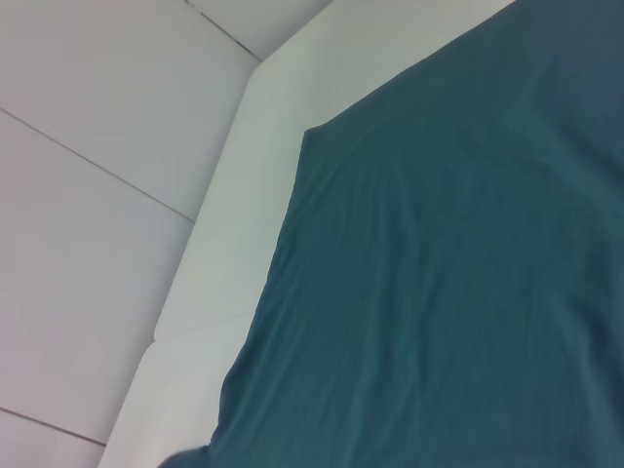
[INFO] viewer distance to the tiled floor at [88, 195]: 91.5 cm
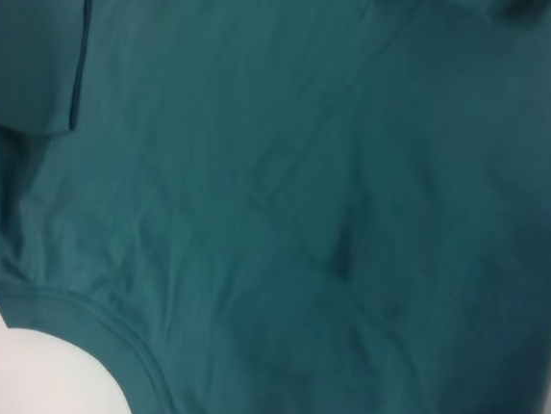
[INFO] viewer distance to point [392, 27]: 26.4 cm
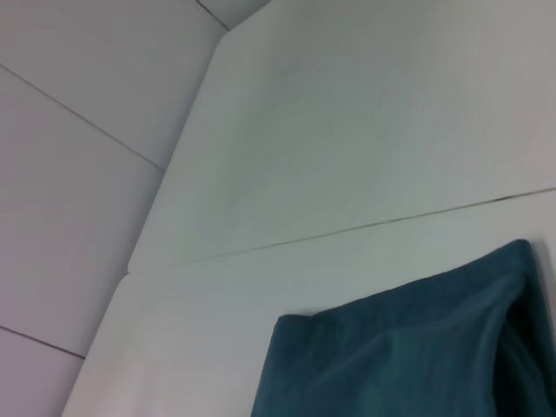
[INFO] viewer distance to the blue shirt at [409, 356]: 42.8 cm
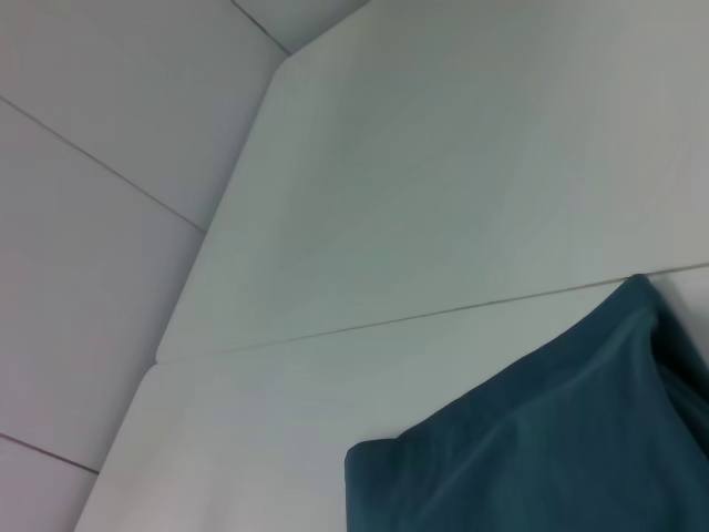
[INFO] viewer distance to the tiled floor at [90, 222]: 93.0 cm
